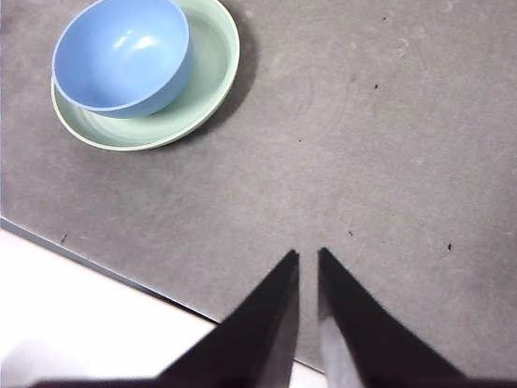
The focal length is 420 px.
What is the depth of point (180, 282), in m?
0.37
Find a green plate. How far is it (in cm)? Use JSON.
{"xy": [212, 27], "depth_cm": 45.2}
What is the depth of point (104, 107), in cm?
37.5
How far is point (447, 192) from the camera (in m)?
0.37
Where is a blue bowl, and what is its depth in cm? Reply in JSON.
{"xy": [123, 55], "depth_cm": 45.0}
